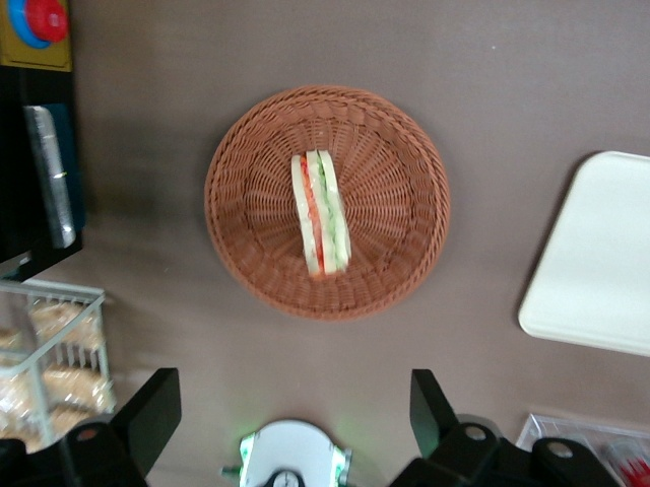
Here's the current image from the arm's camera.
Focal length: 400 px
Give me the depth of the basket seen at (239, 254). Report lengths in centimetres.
It's roughly 52.0 centimetres from the lens.
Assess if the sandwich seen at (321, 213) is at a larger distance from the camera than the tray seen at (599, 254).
No
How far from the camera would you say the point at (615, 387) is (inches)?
Somewhere near 23.6 inches.
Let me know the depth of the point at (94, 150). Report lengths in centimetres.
Its depth is about 51.8 centimetres.
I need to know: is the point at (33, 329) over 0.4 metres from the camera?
Yes
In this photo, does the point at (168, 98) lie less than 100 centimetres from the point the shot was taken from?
Yes
